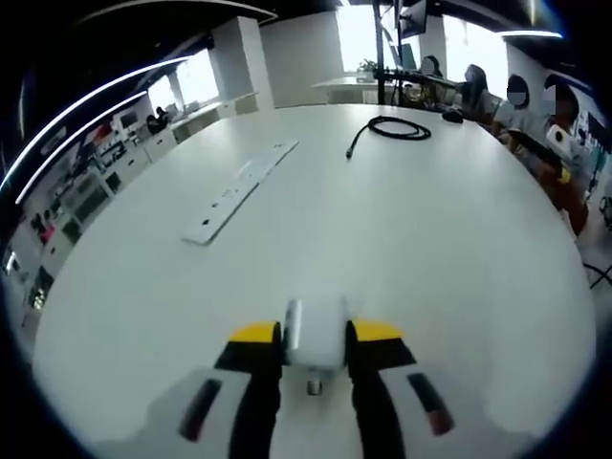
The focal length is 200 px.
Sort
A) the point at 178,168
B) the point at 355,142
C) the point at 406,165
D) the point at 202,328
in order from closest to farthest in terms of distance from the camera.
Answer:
the point at 202,328, the point at 406,165, the point at 355,142, the point at 178,168

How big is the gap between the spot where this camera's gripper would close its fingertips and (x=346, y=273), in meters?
0.05

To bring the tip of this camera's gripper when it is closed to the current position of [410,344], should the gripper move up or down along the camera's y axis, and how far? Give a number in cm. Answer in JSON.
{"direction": "down", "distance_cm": 3.2}

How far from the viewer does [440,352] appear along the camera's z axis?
0.332 feet

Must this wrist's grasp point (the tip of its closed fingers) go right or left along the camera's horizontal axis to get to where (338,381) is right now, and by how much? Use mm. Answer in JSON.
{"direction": "right", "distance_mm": 22}

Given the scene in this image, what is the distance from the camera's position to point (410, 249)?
0.17 metres

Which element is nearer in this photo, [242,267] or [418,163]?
[242,267]

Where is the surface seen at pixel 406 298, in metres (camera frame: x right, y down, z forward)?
(0.076, 0.055, 0.138)

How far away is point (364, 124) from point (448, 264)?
41.9cm

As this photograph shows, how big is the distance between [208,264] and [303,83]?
537.3 cm

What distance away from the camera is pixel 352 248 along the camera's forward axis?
0.18 metres

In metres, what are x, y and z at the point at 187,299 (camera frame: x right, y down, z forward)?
(-0.119, 0.069, 0.162)

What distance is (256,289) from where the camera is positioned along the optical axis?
0.17m

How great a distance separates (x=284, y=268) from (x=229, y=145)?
42.8 cm

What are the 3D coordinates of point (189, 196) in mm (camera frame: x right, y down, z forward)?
(-211, -56, 307)

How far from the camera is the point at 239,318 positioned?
145mm

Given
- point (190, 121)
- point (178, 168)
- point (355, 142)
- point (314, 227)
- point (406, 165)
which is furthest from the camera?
point (190, 121)

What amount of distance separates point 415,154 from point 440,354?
31.9cm

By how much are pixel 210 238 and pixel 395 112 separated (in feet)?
2.16

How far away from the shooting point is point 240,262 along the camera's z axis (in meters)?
0.19

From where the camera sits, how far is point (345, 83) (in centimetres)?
174.0

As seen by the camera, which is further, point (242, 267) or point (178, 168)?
point (178, 168)

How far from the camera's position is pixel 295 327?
97mm

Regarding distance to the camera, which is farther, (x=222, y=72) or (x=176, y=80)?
(x=176, y=80)

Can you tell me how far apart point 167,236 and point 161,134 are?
2.24 meters

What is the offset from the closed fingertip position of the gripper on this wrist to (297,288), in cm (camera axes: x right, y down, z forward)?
(-0.7, -0.1, 3.7)

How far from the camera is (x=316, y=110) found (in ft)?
2.06
